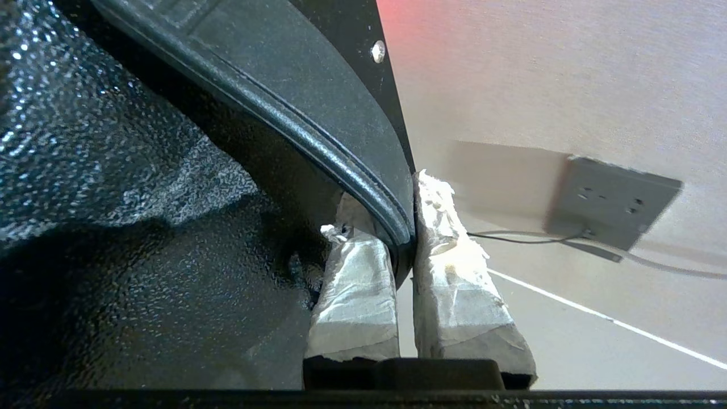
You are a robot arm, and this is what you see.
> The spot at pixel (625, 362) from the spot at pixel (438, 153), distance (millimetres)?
The distance is about 478 mm.
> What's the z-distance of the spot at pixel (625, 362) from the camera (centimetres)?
I'd estimate 58.0 cm.
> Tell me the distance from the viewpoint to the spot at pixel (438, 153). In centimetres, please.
43.9 cm, roughly.
